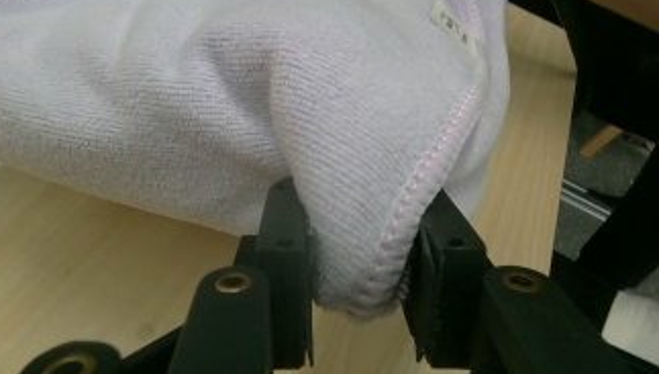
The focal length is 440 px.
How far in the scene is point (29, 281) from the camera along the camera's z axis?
0.547 feet

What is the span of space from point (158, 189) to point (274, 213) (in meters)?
0.04

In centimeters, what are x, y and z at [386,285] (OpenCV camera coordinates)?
(1.1, 1.9, 8.8)

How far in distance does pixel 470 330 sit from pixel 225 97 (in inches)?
2.70

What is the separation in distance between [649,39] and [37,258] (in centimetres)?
40.4

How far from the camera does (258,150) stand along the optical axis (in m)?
0.10

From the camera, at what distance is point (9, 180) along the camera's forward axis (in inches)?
7.37

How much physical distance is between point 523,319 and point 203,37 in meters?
0.08

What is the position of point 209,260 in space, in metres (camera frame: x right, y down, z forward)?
(-0.053, 0.032, 0.192)

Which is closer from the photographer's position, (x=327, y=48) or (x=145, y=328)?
(x=327, y=48)

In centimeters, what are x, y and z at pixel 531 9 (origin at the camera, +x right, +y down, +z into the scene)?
(19.2, -17.0, 42.8)

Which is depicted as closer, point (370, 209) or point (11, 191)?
point (370, 209)

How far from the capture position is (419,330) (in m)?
0.09

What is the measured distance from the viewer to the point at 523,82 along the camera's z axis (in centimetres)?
33.7

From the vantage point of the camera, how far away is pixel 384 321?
19.8cm

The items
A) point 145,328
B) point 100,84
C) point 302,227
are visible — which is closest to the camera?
point 302,227

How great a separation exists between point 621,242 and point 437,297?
1.521 ft

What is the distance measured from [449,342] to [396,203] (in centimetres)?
2.7

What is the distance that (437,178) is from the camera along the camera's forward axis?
91 mm

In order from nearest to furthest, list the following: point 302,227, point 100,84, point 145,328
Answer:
point 302,227
point 100,84
point 145,328

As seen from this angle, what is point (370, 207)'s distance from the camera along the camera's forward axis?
0.290 feet

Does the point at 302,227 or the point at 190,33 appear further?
the point at 190,33

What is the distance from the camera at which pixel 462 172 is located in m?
0.12
